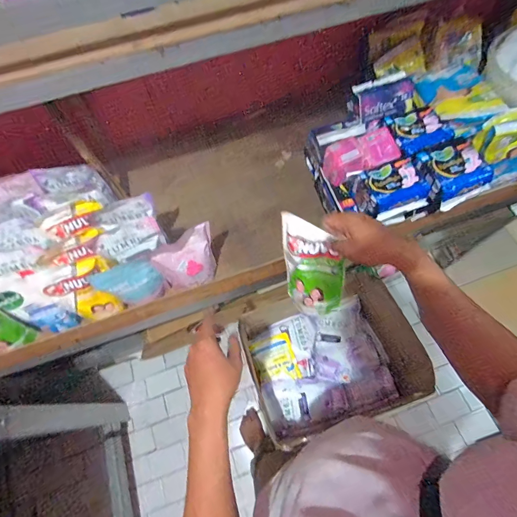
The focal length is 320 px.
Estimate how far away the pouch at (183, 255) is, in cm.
66.7
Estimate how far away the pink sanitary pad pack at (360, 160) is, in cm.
73.1
